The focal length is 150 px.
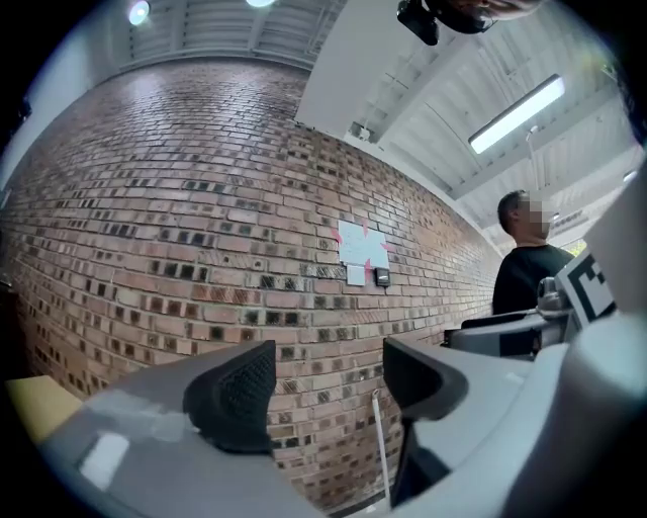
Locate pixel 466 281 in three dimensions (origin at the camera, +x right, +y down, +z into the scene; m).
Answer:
(1.341, 0.176, 1.186)

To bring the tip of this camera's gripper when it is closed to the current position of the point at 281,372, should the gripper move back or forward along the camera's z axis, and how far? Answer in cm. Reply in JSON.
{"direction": "forward", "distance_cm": 32.4}

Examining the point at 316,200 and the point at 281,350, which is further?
the point at 316,200

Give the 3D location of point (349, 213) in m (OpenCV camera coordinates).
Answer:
(0.108, -0.256, 0.764)

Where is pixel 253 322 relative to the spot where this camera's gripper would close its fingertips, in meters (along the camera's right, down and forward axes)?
(-0.251, 0.137, 0.342)

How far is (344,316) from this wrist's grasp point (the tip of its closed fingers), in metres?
0.50

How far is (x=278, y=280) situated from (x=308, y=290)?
0.12 meters

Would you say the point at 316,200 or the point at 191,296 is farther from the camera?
the point at 316,200

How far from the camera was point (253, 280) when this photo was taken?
1.611 feet

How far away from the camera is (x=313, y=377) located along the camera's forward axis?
467 mm

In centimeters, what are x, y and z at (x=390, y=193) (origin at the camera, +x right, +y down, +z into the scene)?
(44.9, -50.3, 100.3)

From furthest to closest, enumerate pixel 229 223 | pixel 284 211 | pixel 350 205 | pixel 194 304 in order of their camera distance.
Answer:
pixel 350 205, pixel 284 211, pixel 229 223, pixel 194 304

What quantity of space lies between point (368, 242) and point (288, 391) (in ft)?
2.36

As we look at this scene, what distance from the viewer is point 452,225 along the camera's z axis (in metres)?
1.41

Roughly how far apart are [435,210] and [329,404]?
1689 millimetres

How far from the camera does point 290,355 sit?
0.46 m

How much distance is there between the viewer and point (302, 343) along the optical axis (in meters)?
0.49

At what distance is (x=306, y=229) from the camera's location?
636 mm

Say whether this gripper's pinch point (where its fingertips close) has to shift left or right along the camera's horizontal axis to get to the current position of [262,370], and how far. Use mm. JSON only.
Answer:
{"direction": "left", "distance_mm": 44}

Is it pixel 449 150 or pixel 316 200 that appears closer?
pixel 316 200

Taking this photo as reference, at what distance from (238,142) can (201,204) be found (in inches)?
17.73

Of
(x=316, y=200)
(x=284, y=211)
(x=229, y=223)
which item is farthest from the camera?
(x=316, y=200)

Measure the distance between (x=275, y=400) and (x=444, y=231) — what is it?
1705 mm

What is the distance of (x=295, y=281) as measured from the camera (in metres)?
0.55

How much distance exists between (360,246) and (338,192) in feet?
1.05

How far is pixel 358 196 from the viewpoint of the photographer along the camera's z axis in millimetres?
838

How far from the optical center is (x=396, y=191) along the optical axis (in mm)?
1051
